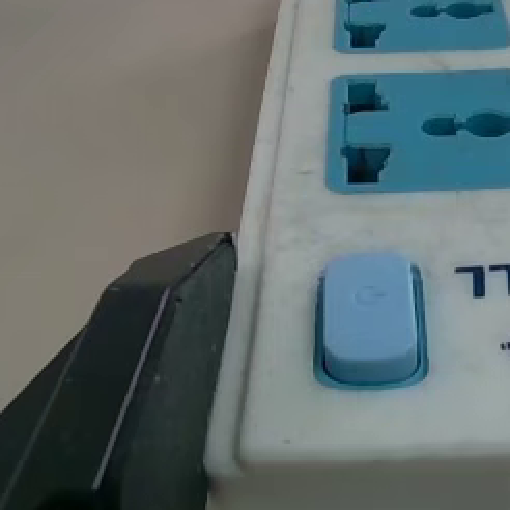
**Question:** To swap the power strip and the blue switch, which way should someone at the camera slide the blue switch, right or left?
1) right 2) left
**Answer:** 1

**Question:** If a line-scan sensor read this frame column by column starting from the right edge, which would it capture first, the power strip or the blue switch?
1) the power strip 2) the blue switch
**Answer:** 1

